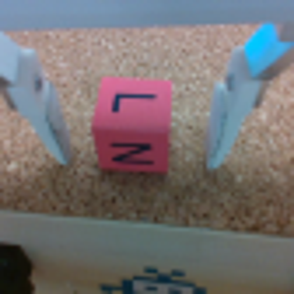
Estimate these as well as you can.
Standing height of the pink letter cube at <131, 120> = 4 cm.
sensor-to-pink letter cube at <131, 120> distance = 17 cm.
